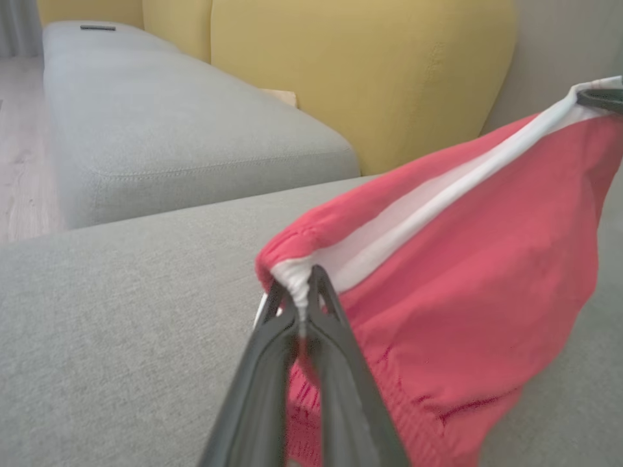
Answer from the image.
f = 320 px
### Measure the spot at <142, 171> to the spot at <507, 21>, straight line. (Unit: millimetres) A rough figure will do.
roughly 768 mm

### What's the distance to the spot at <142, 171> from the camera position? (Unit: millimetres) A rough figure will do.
roughly 461 mm

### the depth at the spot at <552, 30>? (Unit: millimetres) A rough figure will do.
roughly 694 mm

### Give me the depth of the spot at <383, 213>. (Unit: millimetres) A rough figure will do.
roughly 132 mm

